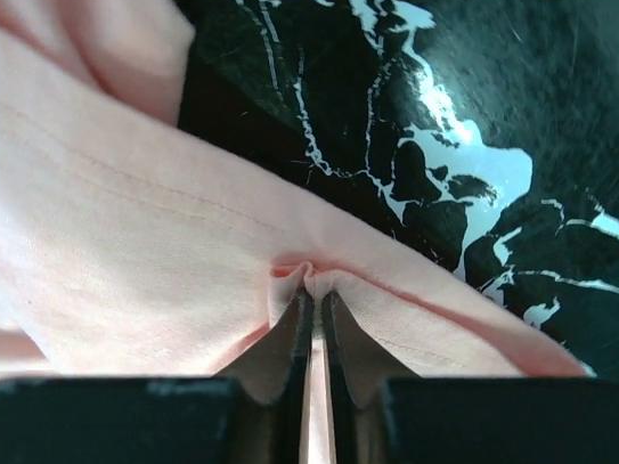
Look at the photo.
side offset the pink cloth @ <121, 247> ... left: 5.6cm
